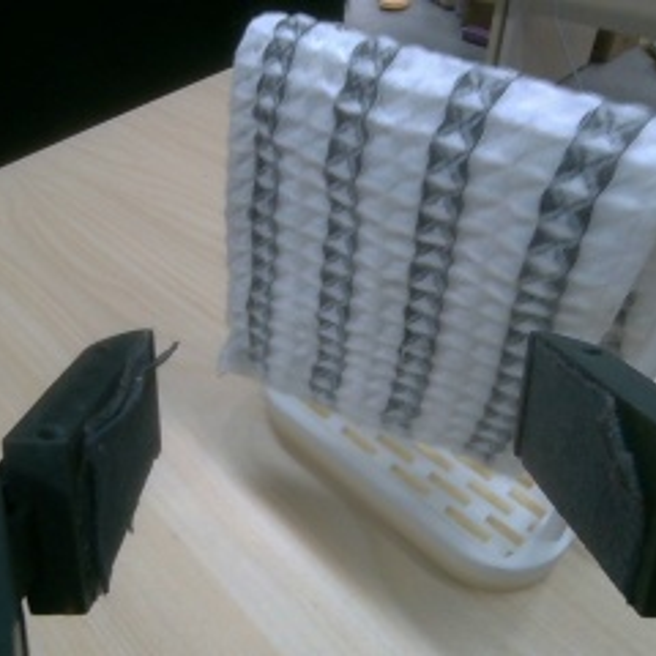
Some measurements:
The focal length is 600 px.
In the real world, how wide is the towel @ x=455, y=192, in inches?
I'd say 5.4 in.
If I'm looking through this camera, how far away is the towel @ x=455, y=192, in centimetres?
About 16.3 cm from the camera.
